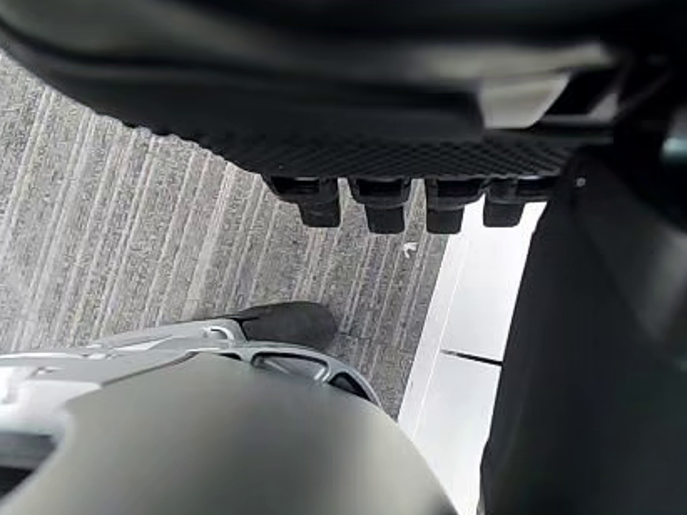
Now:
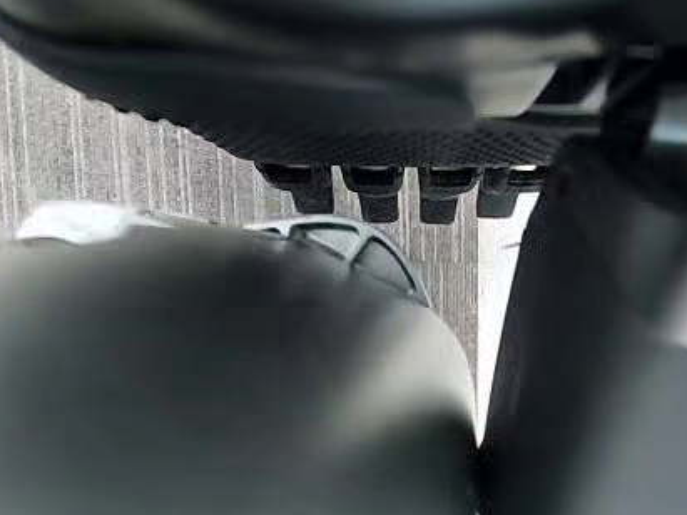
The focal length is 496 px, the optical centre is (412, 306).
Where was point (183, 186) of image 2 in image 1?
[140, 190]
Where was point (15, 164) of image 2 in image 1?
out of view
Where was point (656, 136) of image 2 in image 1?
moved
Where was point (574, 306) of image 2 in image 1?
on the gripper
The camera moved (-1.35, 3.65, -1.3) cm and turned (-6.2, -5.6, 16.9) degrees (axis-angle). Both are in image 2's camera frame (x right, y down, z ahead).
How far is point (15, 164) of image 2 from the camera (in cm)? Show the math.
Match in image 1: out of view, so can't triangulate
Depth ≈ 55.2 cm
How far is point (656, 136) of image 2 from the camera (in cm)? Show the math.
Match in image 1: it moved, so can't triangulate
Depth ≈ 4.7 cm
